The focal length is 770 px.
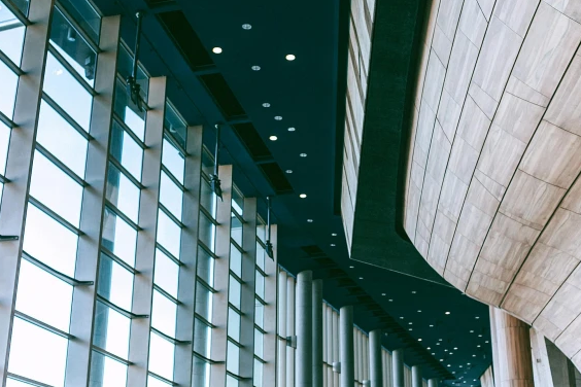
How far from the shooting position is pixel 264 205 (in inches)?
1106

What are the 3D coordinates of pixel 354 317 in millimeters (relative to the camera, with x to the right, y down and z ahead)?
(3343, 6445, 39515)

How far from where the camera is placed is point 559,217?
12.2m

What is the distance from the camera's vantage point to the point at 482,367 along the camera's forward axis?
54.8 meters

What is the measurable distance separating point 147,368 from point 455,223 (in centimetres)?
834

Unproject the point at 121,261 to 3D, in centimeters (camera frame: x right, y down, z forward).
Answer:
(-409, 165, 1852)

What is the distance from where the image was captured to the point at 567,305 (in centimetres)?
1430

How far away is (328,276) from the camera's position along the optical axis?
33.1 meters

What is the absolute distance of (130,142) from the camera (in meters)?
19.7

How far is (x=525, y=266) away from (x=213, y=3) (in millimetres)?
8660

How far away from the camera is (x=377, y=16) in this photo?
13137 mm

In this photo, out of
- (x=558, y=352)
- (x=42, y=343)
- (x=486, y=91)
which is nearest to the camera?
(x=486, y=91)

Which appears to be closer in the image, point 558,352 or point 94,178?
point 94,178

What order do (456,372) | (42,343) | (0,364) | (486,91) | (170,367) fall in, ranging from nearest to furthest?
(486,91), (0,364), (42,343), (170,367), (456,372)

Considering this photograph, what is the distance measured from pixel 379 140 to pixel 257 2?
13.2 feet

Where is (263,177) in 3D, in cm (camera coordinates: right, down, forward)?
(-91, -53, 2558)

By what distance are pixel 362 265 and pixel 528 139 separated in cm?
2109

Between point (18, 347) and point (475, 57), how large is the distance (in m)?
9.82

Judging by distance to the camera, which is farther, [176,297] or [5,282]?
[176,297]

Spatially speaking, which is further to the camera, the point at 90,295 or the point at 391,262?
the point at 391,262

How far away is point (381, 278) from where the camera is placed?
33142 mm

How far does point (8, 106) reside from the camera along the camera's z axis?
14409mm

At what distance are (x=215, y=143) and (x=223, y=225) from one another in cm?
288
